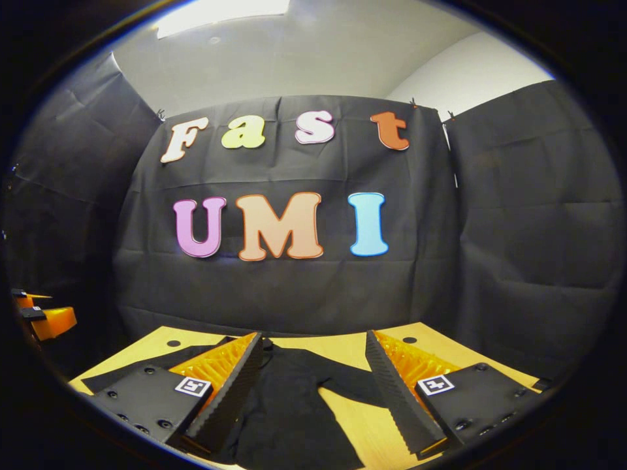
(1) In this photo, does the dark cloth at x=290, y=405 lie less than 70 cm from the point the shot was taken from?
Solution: yes
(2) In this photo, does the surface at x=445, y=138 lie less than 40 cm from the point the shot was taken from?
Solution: no
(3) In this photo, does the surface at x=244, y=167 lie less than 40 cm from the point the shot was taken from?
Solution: no
